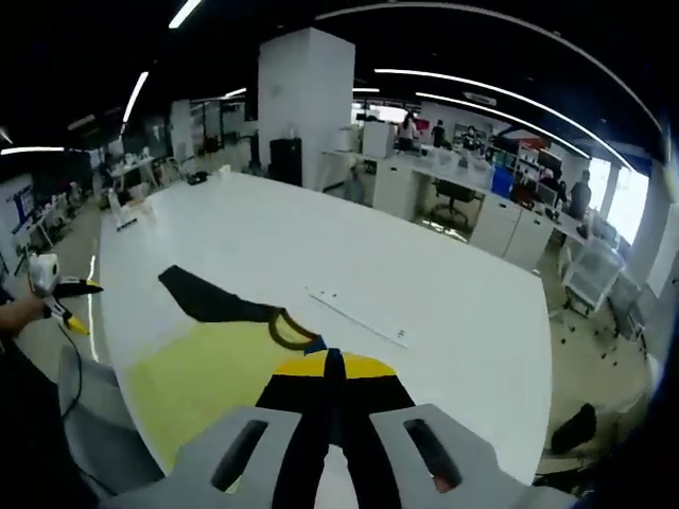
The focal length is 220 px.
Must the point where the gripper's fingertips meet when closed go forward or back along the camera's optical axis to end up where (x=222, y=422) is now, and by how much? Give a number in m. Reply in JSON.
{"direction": "back", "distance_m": 0.081}

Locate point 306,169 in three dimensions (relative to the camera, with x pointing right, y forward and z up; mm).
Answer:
(-390, 2865, 1161)

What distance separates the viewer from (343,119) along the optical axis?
2.923 metres

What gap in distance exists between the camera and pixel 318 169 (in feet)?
9.493

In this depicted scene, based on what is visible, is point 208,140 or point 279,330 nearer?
point 279,330

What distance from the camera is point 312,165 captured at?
9.255ft

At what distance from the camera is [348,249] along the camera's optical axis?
77.1 centimetres

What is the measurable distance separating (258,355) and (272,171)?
2.827 m

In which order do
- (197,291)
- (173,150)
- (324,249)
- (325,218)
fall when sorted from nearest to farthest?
1. (197,291)
2. (324,249)
3. (325,218)
4. (173,150)

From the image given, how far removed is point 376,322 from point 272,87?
3373mm

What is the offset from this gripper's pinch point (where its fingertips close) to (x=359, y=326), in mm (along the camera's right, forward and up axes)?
(46, 383, -112)

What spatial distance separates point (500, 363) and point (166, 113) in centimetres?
675.9

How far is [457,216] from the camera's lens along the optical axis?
3.009 metres

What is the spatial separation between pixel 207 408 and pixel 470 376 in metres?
0.553

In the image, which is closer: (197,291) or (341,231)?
(197,291)

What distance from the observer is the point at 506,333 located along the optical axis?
466 mm

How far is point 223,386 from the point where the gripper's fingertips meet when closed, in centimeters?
38.2

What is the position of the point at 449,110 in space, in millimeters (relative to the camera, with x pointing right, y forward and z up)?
(3296, 4874, 4166)

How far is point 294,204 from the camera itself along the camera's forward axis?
1076mm

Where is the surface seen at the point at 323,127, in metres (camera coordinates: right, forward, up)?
(-0.161, 2.693, 1.724)

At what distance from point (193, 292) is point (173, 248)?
12.47 inches

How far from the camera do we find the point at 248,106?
2.859m

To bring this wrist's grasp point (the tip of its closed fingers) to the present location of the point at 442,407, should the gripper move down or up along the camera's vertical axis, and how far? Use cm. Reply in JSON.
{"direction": "down", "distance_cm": 24.7}

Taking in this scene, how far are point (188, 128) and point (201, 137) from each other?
47.8 centimetres

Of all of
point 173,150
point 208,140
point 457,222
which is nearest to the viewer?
point 457,222

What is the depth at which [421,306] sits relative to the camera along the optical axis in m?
0.563

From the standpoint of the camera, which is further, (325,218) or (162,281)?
(325,218)
